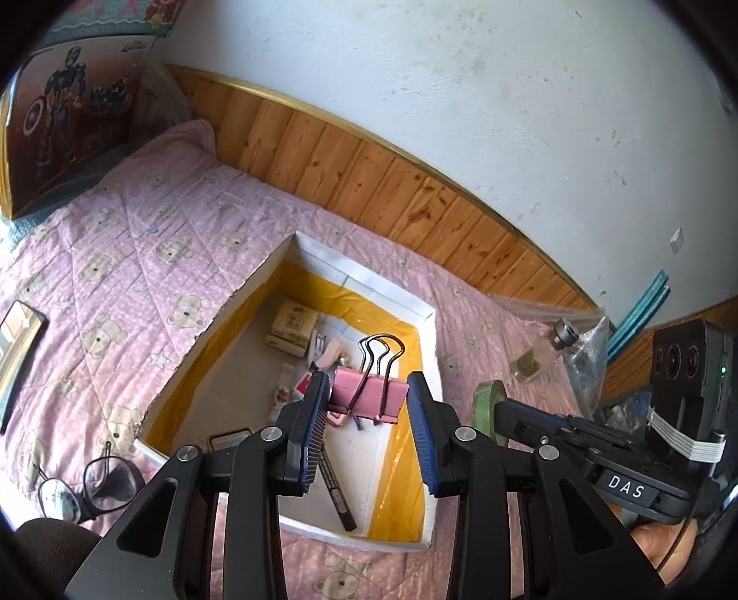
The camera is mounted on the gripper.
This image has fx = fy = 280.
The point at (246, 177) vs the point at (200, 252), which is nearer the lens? the point at (200, 252)
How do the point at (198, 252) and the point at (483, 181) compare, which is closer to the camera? the point at (198, 252)
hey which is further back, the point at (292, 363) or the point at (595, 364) the point at (595, 364)
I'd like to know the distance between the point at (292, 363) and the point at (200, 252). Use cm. 23.9 centimeters
